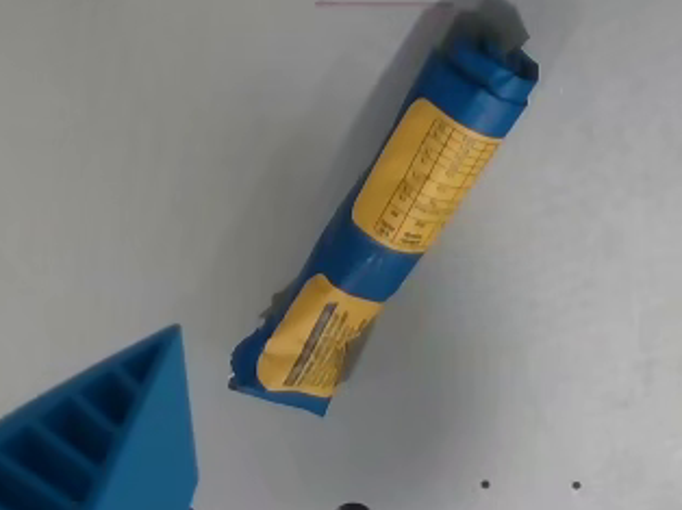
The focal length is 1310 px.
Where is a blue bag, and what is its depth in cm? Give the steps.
Location: (396, 224)
Edges: (268, 399), (508, 35)
Span in pixels = √((508 - 268)² + (399 - 35)²) = 436 px
Physical span ≈ 15.2 cm
Depth = focal length × physical span / span in pixels = 1310 × 15.2 / 436 = 45.7 cm
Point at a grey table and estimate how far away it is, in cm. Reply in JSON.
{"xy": [672, 131], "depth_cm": 45.9}
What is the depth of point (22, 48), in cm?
44.1
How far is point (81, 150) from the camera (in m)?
0.456
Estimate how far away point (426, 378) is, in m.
0.499
